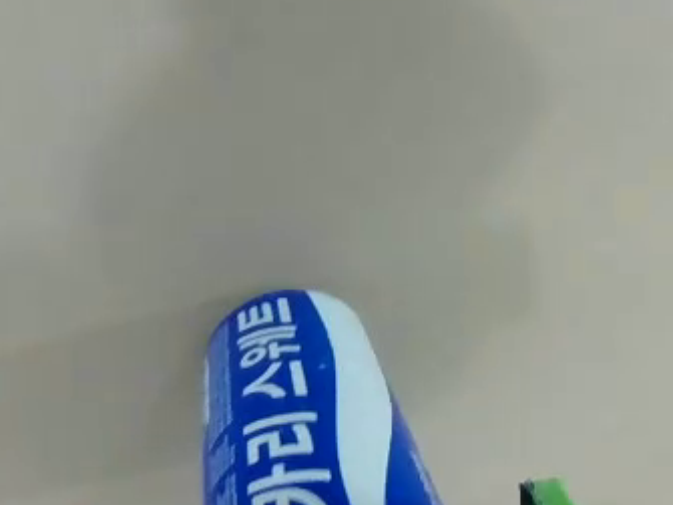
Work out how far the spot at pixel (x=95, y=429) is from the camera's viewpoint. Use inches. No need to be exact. 8 inches
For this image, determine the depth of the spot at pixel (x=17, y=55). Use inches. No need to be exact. 6 inches
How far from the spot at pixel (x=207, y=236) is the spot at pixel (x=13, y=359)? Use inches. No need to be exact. 3 inches
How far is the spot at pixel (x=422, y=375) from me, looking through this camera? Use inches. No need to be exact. 9 inches
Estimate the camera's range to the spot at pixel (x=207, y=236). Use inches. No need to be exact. 8 inches
